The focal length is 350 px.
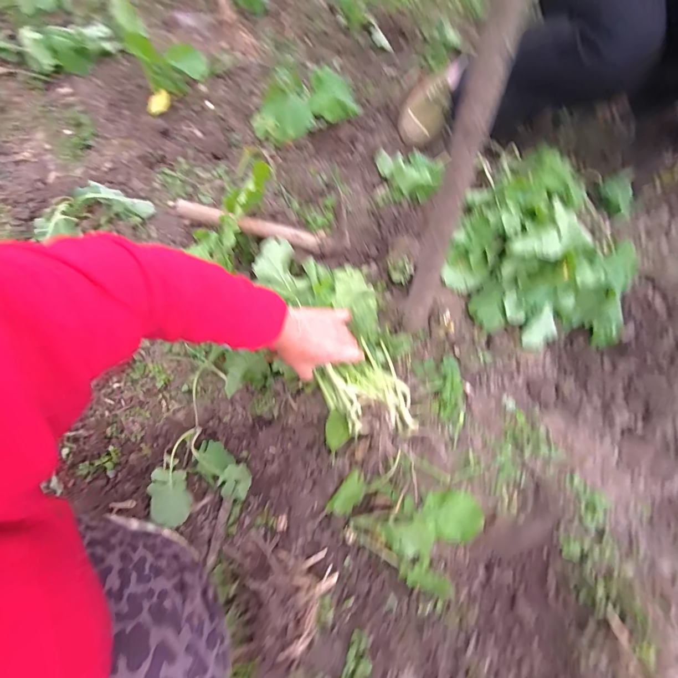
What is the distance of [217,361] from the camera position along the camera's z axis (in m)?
0.663

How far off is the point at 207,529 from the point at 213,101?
927 millimetres

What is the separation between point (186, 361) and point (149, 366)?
0.218ft

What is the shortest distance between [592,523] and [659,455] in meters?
0.177

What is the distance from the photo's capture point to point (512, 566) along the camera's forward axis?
1.913ft

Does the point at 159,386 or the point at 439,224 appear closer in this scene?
the point at 439,224

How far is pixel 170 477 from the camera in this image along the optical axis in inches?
22.11

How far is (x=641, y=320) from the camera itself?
659mm

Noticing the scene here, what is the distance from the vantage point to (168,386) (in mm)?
634

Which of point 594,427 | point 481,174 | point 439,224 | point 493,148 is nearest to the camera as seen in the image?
point 439,224

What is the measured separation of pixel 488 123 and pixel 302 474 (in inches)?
20.01

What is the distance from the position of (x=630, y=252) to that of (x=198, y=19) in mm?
1181

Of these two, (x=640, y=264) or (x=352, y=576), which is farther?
(x=640, y=264)

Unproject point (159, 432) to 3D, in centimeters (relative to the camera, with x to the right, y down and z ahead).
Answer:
(-31.0, 16.1, 60.2)

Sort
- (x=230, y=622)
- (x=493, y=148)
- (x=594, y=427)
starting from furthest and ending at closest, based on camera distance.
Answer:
(x=493, y=148) → (x=594, y=427) → (x=230, y=622)

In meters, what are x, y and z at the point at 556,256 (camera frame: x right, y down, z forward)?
(0.323, -0.123, 0.516)

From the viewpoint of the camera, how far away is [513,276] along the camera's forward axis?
0.574 meters

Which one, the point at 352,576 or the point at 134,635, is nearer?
the point at 134,635

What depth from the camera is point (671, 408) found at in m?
0.574

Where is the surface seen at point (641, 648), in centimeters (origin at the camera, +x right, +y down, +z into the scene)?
(41.4, 42.4, 47.6)

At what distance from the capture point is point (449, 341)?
1.923 feet

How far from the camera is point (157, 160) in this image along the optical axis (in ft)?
2.543

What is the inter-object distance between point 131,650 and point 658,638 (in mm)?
663
